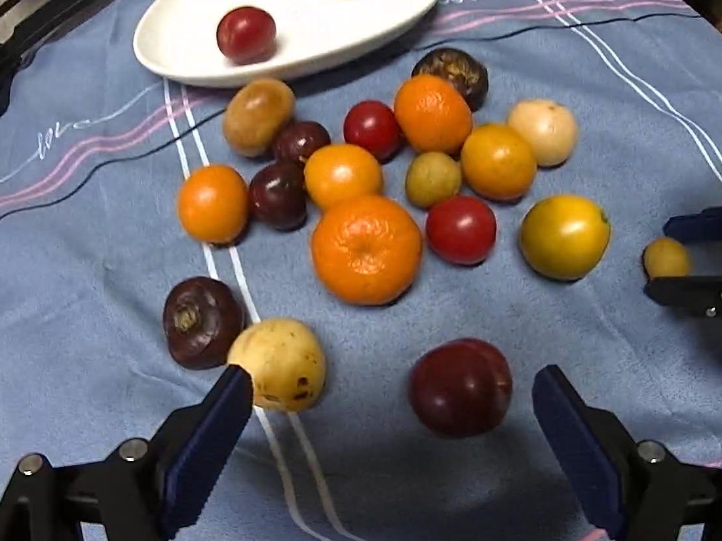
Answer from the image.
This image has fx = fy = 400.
Q: How far does the pale yellow fruit located at <280, 364> lie from the point of view of this shot? (in millimetres) Format: JSON
A: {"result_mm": 138}
Q: how wide is the dark red plum, more than 70 millimetres? Format: JSON
A: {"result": false}
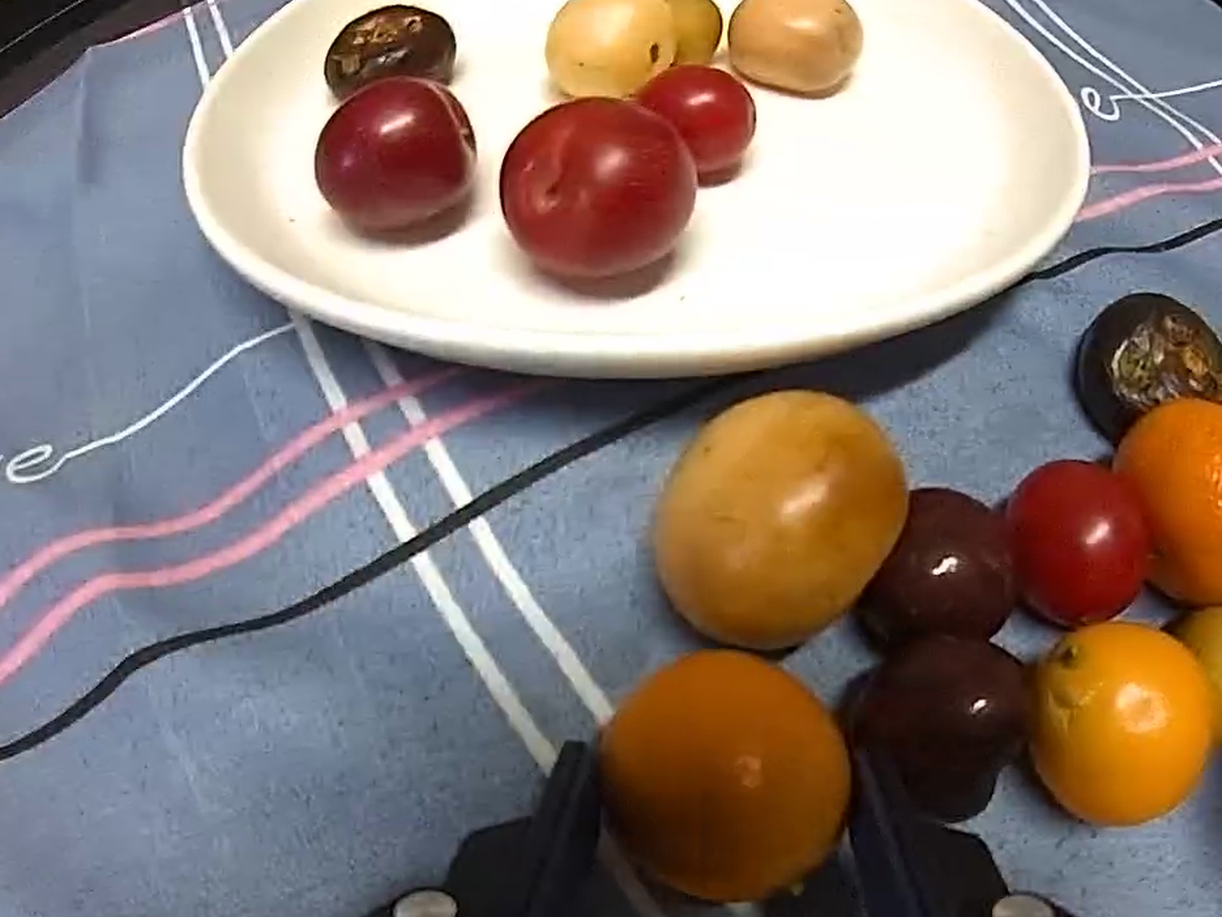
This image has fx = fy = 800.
Q: How far does the white plate lie from the point of view of this shot? (in millimetres) Format: JSON
A: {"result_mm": 183}
Q: how wide is the brown-yellow fruit located at <780, 517>, more than 50 millimetres? Format: JSON
A: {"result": false}
